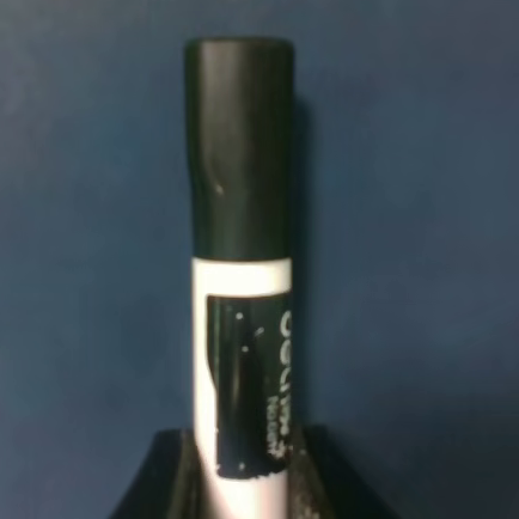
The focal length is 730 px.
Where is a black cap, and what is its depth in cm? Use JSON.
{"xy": [238, 79], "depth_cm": 10.5}
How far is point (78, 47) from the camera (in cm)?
13.0
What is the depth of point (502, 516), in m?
0.15
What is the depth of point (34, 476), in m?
0.14
